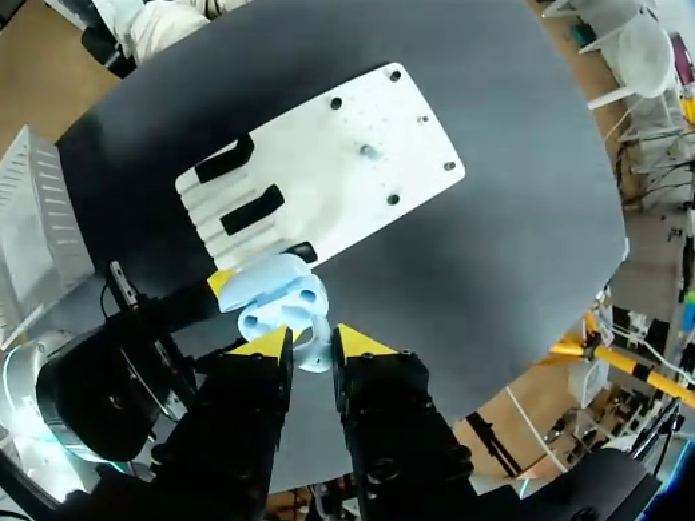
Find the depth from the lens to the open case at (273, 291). 13.1 centimetres.
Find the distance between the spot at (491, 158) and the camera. 31.2 centimetres.
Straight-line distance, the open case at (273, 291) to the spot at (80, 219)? 35.1 centimetres.
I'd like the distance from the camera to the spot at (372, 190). 29.2 centimetres.
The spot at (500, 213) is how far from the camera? 32.4 centimetres.
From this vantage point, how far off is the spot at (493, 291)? 33.9 centimetres.
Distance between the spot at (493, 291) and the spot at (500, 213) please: 10.2 centimetres.
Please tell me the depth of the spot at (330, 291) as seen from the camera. 30.9 centimetres.
